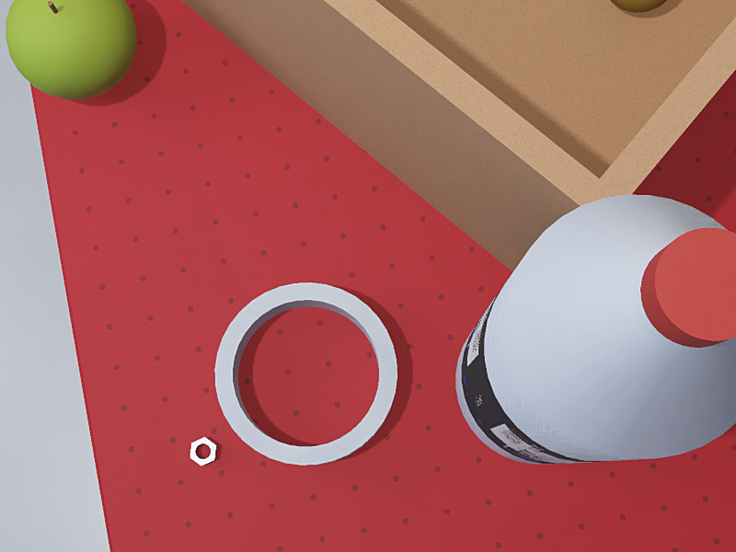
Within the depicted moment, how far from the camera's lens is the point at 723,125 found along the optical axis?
2.033ft

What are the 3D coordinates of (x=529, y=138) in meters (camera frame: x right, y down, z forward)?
(0.064, -0.055, 0.442)

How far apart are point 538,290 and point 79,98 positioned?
339 millimetres

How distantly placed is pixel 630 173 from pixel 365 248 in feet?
0.658

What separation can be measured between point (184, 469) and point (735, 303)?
0.369m

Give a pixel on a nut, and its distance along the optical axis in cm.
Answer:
[195, 448], 58.3 cm

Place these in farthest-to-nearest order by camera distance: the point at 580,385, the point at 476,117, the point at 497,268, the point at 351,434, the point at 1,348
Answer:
the point at 1,348 → the point at 497,268 → the point at 351,434 → the point at 476,117 → the point at 580,385

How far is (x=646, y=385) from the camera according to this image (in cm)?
32.6

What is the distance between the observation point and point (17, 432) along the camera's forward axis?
4.033 ft

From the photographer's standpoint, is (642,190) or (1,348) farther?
(1,348)

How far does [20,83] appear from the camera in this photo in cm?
130.1

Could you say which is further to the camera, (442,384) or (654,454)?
(442,384)

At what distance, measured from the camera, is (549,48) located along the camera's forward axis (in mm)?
625

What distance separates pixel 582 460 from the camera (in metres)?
0.437

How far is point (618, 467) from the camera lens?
0.587m

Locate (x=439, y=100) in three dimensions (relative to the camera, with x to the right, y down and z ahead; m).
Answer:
(0.029, -0.072, 0.454)

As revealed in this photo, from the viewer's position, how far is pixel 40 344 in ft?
4.089

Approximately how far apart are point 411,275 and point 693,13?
220 mm
